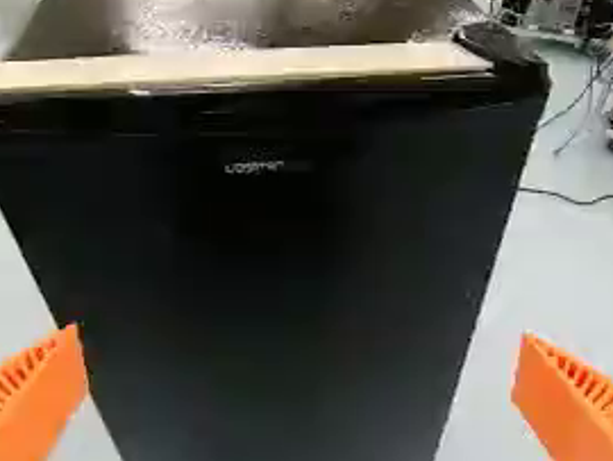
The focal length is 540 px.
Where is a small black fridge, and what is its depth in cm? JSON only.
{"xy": [246, 155], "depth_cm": 45.9}
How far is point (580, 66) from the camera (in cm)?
229.6
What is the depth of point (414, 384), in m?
0.716
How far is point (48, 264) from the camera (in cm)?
52.4
